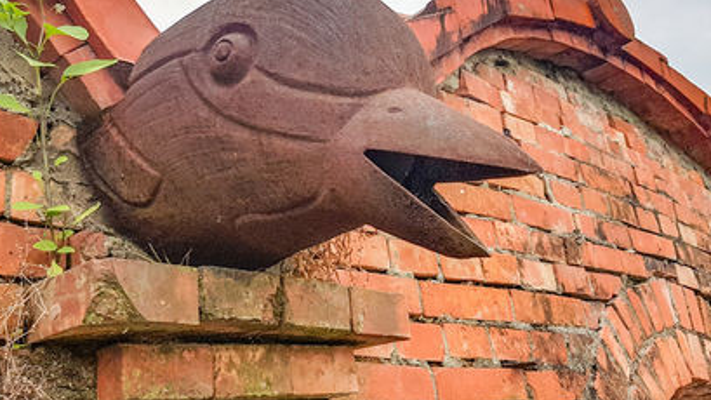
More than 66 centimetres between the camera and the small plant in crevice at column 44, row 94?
Yep.
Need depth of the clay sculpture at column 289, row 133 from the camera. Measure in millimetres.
I'd say 937 millimetres.
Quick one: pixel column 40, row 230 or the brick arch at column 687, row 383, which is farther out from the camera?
Looks like the brick arch at column 687, row 383.
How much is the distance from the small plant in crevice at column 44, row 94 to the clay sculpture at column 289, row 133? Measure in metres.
Close to 0.319 metres.
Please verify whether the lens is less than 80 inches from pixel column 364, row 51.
Yep.
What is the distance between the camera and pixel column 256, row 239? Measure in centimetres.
100.4 centimetres or so.
